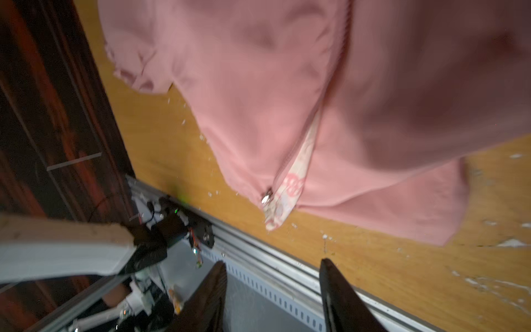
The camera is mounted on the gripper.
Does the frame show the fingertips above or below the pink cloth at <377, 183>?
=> below
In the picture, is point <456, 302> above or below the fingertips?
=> below
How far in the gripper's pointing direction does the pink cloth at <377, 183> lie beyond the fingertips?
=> 0.054 meters
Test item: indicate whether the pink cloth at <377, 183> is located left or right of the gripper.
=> right
